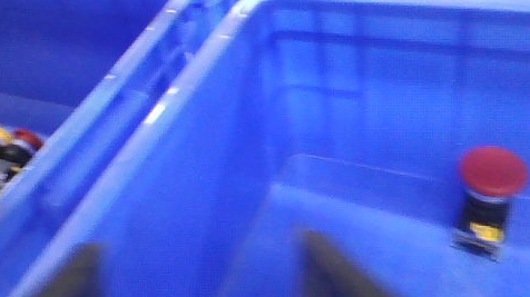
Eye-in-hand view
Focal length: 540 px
| the dark red cap at (493, 170) side relative to gripper (left/right) | Right |
| gripper advance needed to reach the dark red cap at (493, 170) | 7.7 inches |
